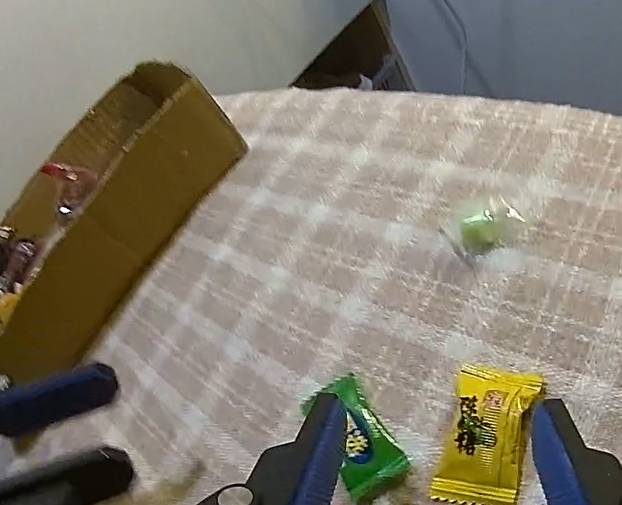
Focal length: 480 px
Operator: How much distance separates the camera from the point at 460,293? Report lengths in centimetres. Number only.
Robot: 17.1
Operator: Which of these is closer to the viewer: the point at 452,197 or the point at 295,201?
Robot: point at 452,197
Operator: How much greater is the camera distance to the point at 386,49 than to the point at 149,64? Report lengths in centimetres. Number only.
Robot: 41.7
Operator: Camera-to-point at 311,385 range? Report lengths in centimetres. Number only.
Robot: 18.3
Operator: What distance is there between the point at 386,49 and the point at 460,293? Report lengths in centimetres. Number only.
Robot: 70.5
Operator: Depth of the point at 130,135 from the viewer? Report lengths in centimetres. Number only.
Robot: 40.5
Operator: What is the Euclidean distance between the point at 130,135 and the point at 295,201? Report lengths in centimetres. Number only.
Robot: 23.7
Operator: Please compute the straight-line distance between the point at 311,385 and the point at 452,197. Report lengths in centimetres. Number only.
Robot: 9.9
